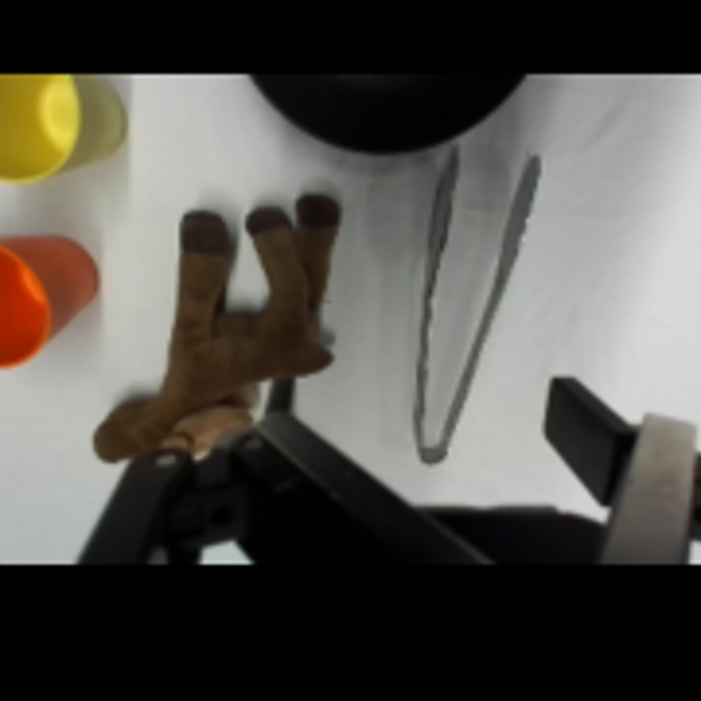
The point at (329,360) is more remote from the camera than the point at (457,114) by 5.8 centimeters.
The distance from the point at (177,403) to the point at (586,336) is 31.0 centimeters.
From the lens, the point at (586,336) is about 37.2 centimeters away.
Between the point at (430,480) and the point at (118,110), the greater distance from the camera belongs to the point at (430,480).
